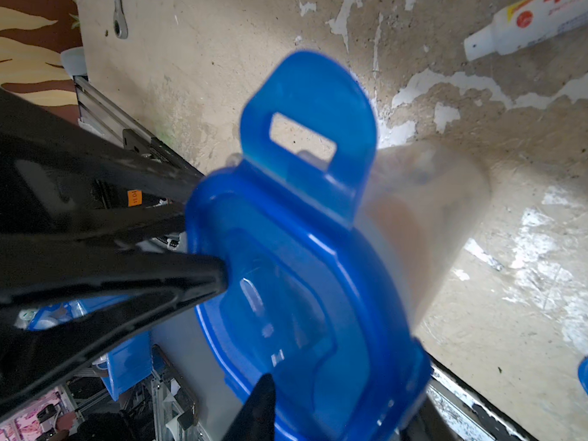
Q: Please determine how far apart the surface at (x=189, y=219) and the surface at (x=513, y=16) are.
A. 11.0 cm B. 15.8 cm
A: B
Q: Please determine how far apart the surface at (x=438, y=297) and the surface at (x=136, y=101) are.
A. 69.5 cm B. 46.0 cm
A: B
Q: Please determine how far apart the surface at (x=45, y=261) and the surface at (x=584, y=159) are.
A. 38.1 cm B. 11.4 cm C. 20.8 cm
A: C
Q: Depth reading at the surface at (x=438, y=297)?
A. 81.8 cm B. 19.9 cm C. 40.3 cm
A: B
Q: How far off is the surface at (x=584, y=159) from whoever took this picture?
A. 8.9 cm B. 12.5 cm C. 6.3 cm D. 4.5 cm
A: B
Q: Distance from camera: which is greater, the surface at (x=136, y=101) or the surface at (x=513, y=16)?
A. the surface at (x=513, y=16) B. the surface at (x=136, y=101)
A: B
